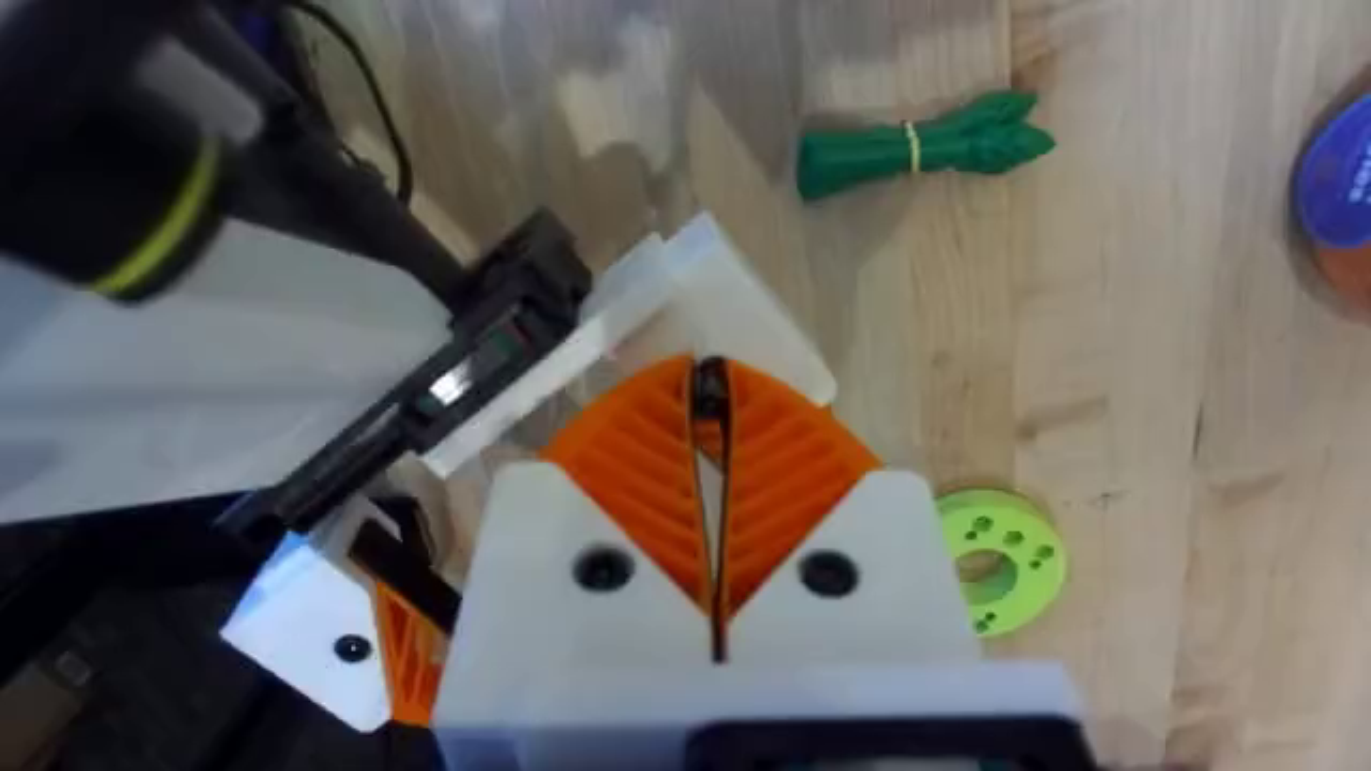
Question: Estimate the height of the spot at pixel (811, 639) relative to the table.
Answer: Approximately 26.6 cm

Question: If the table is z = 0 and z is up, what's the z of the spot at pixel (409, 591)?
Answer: Approximately 17.1 cm

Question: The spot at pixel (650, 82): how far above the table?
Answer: Approximately 0.0 cm

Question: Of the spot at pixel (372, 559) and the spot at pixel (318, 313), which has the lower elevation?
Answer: The spot at pixel (372, 559)

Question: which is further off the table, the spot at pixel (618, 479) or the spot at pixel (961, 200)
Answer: The spot at pixel (618, 479)

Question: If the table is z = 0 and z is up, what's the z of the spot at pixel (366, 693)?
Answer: Approximately 18.3 cm

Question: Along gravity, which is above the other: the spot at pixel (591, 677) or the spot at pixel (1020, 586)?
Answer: The spot at pixel (591, 677)

